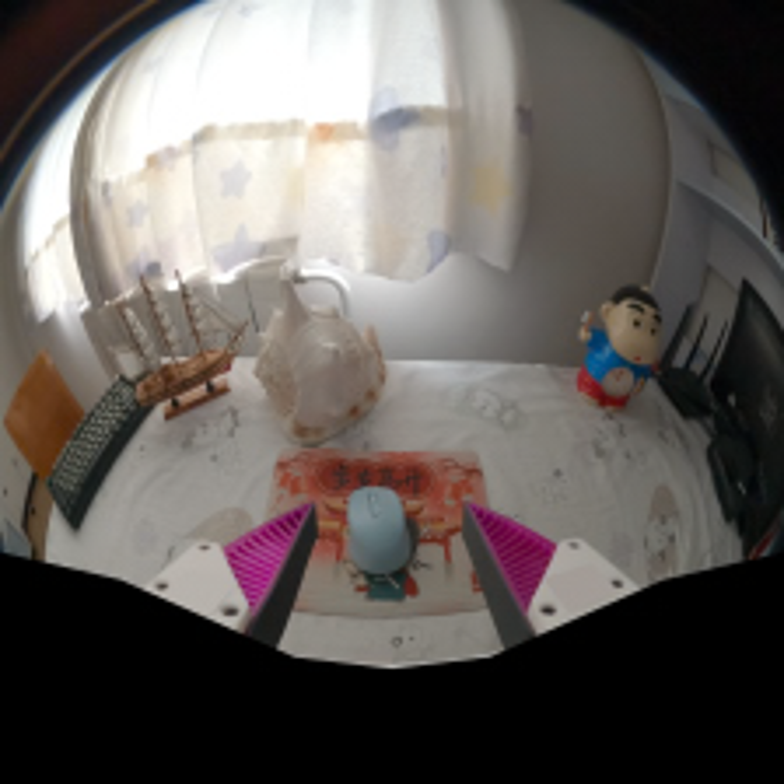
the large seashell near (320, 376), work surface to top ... 14 cm
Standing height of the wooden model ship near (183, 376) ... 18 cm
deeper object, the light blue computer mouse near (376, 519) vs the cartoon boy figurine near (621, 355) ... the cartoon boy figurine
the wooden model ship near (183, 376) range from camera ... 38 cm
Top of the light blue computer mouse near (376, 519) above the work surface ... 5 cm
